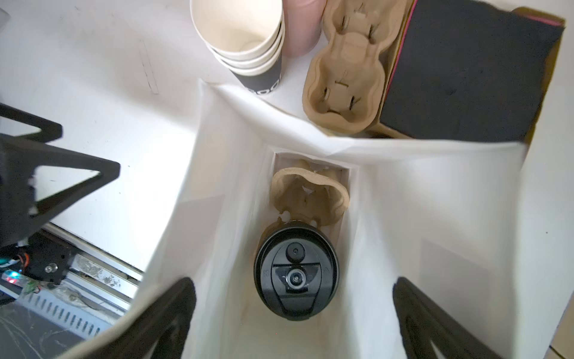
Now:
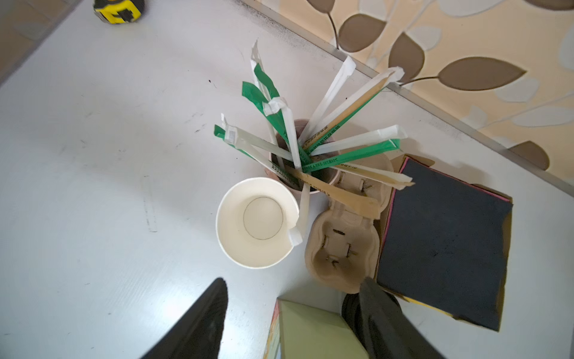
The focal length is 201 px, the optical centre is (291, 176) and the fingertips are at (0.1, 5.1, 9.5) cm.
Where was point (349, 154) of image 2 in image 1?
out of view
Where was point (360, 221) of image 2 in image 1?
[362, 56]
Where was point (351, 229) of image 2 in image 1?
[353, 72]
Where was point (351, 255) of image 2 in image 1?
[354, 105]
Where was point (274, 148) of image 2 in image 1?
out of view
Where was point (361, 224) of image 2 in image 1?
[364, 60]
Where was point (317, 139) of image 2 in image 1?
out of view
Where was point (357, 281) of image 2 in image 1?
[357, 120]
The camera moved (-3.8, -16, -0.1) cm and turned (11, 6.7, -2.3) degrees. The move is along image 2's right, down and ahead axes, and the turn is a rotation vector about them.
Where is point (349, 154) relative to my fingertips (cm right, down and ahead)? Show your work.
In image 1: out of view, so can't triangulate
Estimated depth ≈ 20.9 cm
Right of the camera ≈ 6.1 cm
Down from the camera ≈ -2.1 cm
From the fingertips = (right, down, depth) - fingertips = (6.1, -2.1, 20.9) - (0.1, 5.1, 9.5) = (6.0, -7.2, 11.4) cm
Between the fingers? no
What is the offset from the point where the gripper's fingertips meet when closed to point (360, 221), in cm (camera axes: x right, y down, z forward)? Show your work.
In image 1: (362, 56)
Lens distortion: small, but non-square pixels can throw off triangulation
Estimated depth ≈ 31.3 cm
Right of the camera ≈ 10.7 cm
Down from the camera ≈ 6.6 cm
From the fingertips = (right, down, depth) - fingertips = (10.7, 6.6, 31.3) - (0.1, 5.1, 9.5) = (10.6, 1.5, 21.8) cm
Between the fingers? no
